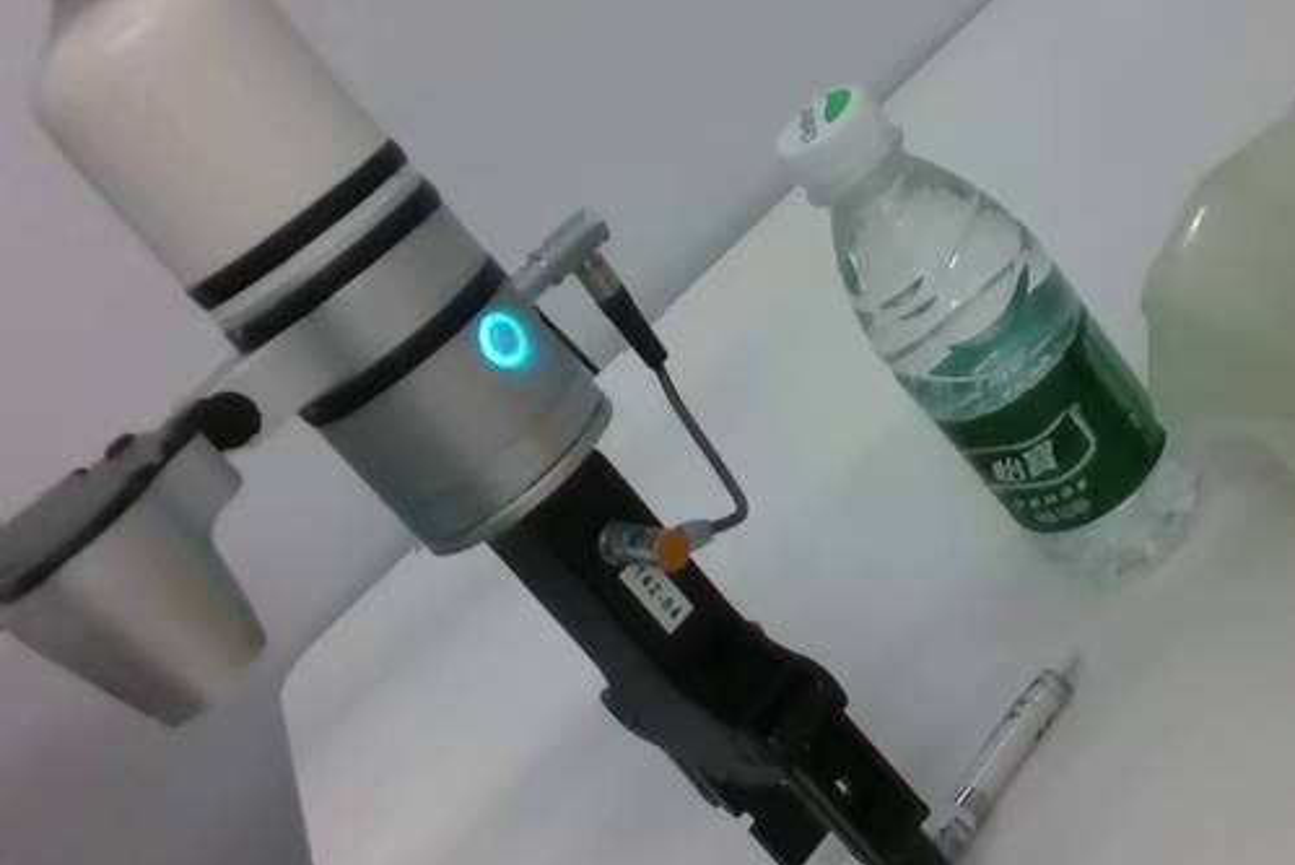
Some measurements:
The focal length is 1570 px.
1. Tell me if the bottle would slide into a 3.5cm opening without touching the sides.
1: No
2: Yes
1: No
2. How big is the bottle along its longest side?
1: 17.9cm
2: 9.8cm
1: 17.9cm
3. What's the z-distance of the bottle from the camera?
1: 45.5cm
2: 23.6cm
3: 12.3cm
1: 45.5cm
